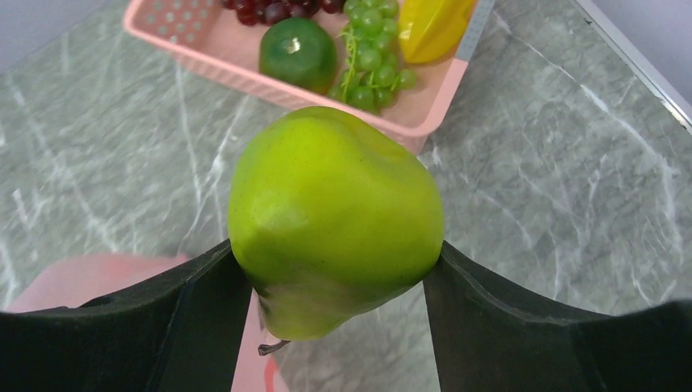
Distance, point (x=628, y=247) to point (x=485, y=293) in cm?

27.0

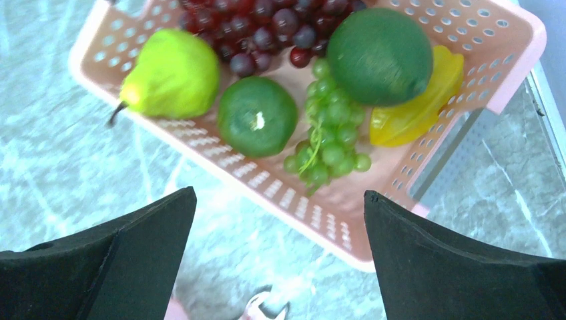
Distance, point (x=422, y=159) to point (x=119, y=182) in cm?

31.3

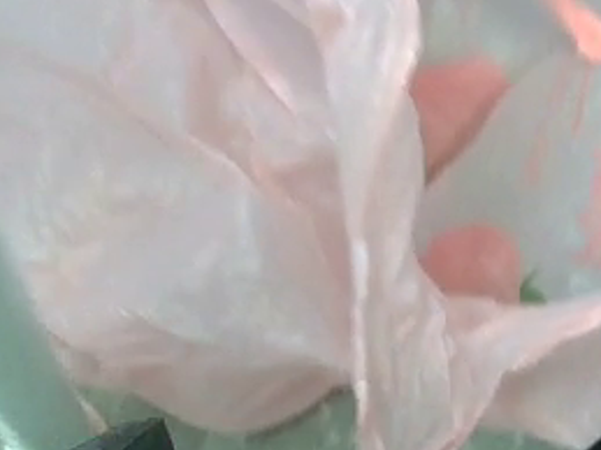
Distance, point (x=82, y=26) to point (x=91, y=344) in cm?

10.3

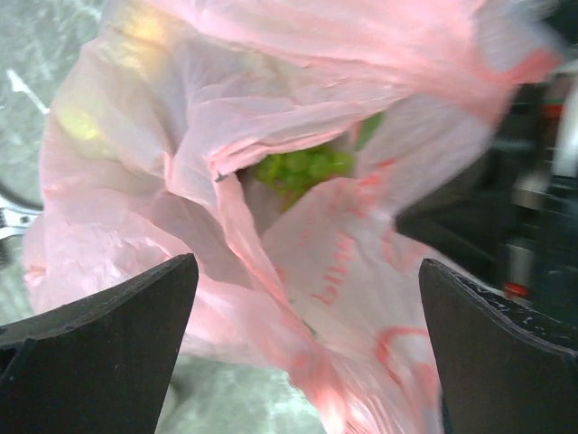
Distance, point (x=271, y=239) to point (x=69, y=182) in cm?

13.9

